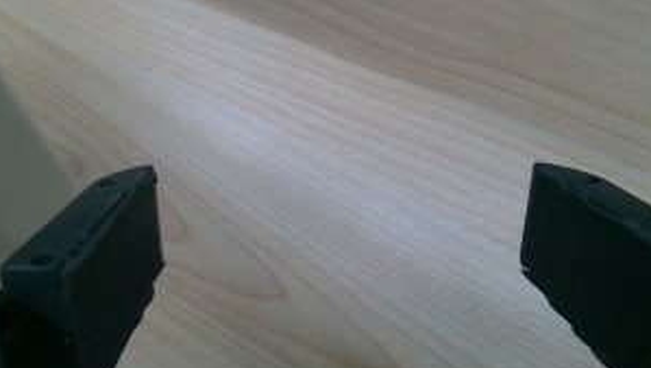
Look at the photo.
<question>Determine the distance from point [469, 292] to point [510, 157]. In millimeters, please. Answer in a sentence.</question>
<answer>Taking depth into account, point [469, 292] and point [510, 157] are 56 millimeters apart.</answer>
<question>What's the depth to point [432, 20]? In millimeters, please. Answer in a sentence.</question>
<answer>Point [432, 20] appears at a camera distance of 215 millimeters.</answer>
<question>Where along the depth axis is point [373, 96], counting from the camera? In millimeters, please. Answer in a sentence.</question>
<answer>From the viewpoint of this photo, point [373, 96] is 193 millimeters away.</answer>
